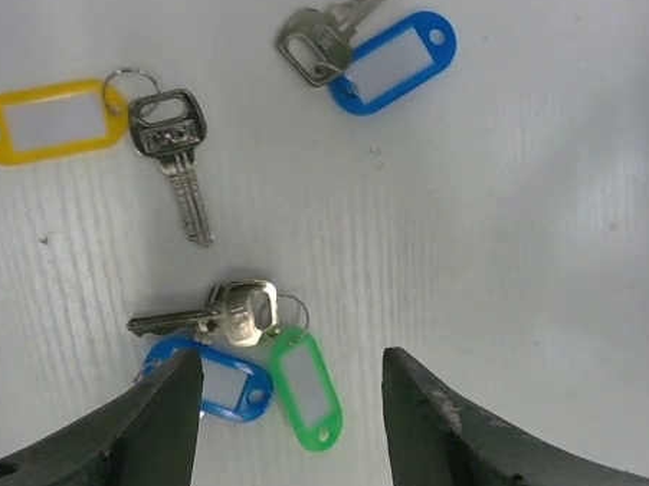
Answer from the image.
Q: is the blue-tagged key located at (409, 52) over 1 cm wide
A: Yes.
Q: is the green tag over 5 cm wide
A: No.
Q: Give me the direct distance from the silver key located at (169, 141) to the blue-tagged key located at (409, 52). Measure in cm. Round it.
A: My estimate is 9 cm.
